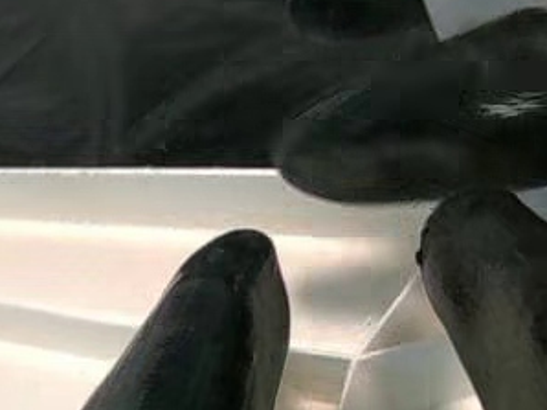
### Relative to the camera, is the spot at column 498, row 65 nearer than the spot at column 164, row 370?
nope

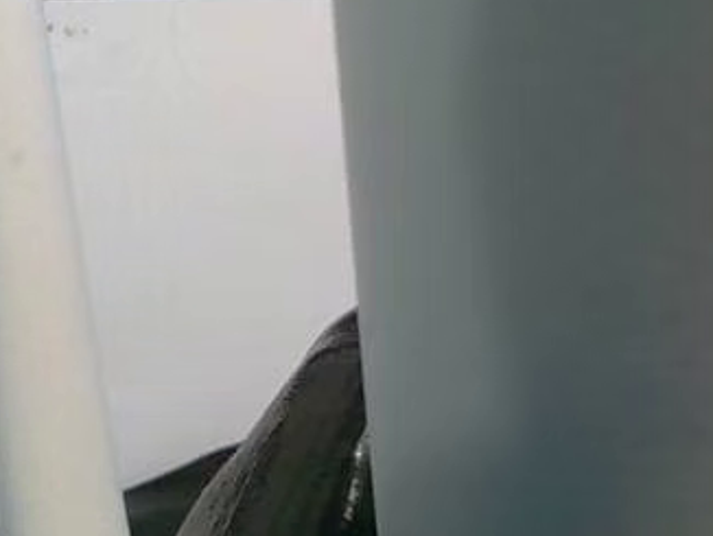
### Relative to the camera, is the spot at column 154, row 68 nearer than the spot at column 690, row 53?
nope

